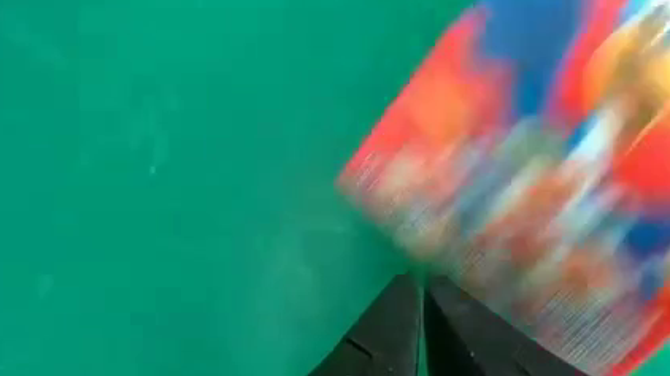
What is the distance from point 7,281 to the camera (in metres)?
0.145

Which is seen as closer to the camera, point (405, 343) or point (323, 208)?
point (405, 343)

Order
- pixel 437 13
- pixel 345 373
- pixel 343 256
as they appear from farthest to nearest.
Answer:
pixel 437 13, pixel 343 256, pixel 345 373

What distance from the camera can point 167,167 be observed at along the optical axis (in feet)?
0.503

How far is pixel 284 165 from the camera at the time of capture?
6.02 inches

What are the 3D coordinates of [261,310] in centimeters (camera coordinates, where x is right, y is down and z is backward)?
(-2.0, 3.3, -14.0)

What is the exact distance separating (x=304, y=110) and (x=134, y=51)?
56mm

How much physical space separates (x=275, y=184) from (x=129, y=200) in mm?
41

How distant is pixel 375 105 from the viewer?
0.514ft

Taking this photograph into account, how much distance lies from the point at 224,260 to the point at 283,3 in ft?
0.274

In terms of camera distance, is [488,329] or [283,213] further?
[283,213]

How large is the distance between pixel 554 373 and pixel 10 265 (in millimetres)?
143

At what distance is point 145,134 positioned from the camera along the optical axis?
0.157 metres

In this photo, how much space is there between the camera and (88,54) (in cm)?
16.6

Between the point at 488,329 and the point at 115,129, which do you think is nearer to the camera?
the point at 488,329

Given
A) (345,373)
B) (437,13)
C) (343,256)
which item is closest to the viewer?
(345,373)

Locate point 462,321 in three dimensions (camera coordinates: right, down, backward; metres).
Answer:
(0.020, 0.021, -0.079)

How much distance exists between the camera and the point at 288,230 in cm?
14.7

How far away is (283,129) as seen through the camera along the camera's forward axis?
15.6 centimetres

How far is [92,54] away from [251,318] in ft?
0.310

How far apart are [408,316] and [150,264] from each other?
88 mm

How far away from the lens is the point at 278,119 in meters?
0.157

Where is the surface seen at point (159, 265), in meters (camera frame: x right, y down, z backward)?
(-0.047, 0.021, -0.145)
